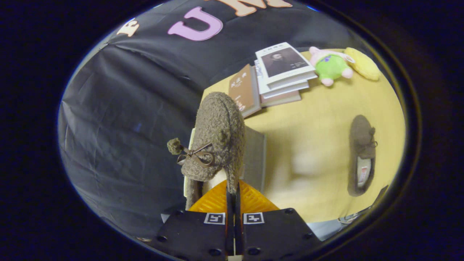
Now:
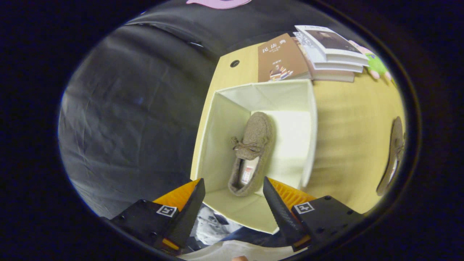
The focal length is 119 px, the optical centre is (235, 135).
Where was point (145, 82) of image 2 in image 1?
[145, 115]
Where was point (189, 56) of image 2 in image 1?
[178, 90]
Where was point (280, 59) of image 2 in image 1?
[239, 95]
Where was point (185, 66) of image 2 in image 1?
[176, 100]
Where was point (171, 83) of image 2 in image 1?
[166, 116]
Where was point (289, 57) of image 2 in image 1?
[245, 92]
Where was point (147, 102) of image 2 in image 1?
[148, 132]
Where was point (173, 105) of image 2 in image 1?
[169, 134]
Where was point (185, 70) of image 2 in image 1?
[176, 104]
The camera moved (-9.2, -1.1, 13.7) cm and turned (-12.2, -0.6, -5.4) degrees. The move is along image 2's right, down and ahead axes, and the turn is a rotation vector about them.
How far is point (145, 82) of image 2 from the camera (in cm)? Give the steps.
Same point in image 1: (145, 115)
Lens distortion: too large to triangulate
Depth ≈ 42.8 cm
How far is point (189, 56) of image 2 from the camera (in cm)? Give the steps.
Same point in image 1: (178, 90)
Lens distortion: too large to triangulate
Depth ≈ 57.3 cm
